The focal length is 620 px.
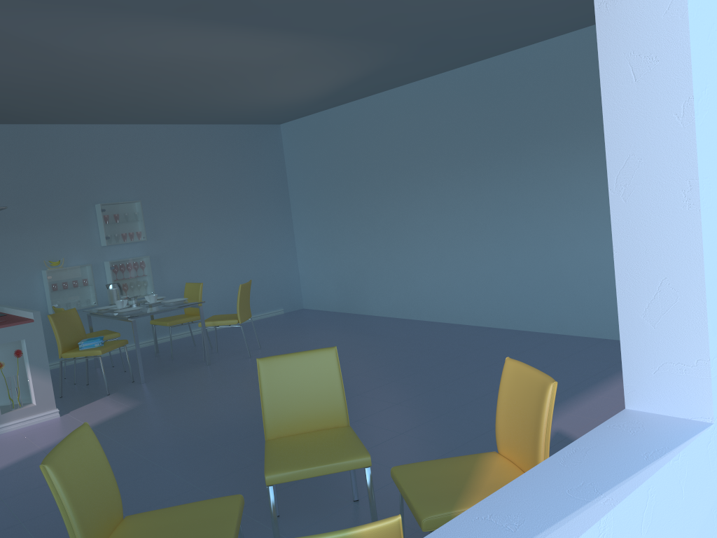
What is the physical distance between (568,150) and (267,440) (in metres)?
3.73

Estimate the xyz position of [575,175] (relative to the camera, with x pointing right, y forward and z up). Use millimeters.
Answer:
(1780, 5084, 765)

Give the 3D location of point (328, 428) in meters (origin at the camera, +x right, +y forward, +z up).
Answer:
(-0.13, 2.63, -0.67)

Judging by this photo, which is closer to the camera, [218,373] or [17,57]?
[17,57]

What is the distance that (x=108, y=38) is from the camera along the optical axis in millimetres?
3865

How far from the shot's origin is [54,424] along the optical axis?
4.42 m

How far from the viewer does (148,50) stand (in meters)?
4.21

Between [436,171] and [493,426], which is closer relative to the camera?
[493,426]

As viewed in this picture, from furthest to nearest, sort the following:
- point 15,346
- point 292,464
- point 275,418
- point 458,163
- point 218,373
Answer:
point 458,163
point 218,373
point 15,346
point 275,418
point 292,464

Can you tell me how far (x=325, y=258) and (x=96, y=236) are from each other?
271cm

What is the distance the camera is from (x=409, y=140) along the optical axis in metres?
6.49

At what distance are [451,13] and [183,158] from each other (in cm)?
420

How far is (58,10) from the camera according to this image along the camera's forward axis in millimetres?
3301

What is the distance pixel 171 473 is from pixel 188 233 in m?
4.51

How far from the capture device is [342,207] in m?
7.49

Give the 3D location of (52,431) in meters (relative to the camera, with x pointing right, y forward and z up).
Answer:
(-2.10, 4.26, -1.12)

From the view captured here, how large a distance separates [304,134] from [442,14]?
12.8 feet

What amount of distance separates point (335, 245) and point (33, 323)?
12.8 ft

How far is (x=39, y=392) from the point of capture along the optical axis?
4.53 meters

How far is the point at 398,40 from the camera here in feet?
15.5

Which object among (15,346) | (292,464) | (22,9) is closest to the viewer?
(292,464)

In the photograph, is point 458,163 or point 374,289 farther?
point 374,289

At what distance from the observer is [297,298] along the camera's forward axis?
8.47m
